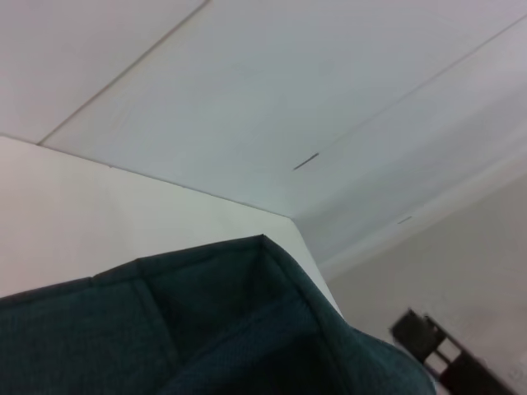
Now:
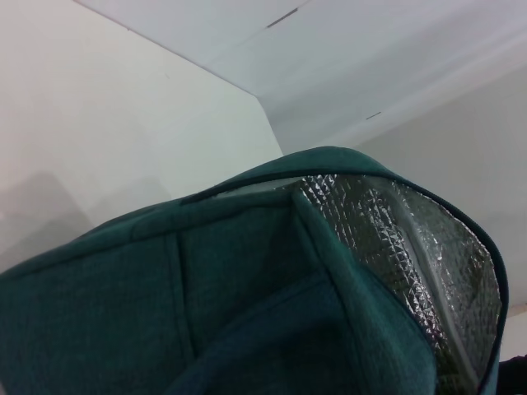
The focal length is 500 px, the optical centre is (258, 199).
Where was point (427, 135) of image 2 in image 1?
[461, 234]
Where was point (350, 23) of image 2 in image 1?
[366, 156]
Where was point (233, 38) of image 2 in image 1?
[267, 179]
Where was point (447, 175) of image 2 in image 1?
[485, 272]
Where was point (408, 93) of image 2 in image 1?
[434, 199]
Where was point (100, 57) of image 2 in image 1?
[164, 212]
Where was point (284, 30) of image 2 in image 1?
[310, 168]
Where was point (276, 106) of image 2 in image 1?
[310, 222]
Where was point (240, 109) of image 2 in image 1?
[277, 231]
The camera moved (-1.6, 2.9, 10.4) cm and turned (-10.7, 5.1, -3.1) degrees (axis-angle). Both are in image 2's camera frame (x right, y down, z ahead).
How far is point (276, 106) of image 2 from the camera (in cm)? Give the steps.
Same point in image 1: (310, 222)
Lens distortion: small
Without the rotation = (310, 222) rotated by (10.7, -5.1, 3.1) degrees = (267, 130)
Shift in y = 130 - 106 = 24 px
Pixels from centre = 130 - 199 = -69 px
Depth = (focal length * move down - pixels from centre * move ahead) / shift = (500 * 2.9 - (-69) * 10.4) / 24 = (1450 - (-717.6)) / 24 = 2167.6 / 24 = 90.3 cm
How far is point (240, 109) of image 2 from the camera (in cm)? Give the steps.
Same point in image 1: (277, 231)
Lens distortion: small
Without the rotation = (277, 231) rotated by (10.7, -5.1, 3.1) degrees = (233, 137)
Shift in y = 137 - 109 = 28 px
Pixels from centre = 137 - 199 = -62 px
Depth = (focal length * move down - pixels from centre * move ahead) / shift = (500 * 2.9 - (-62) * 10.4) / 28 = (1450 - (-644.8)) / 28 = 2094.8 / 28 = 74.8 cm
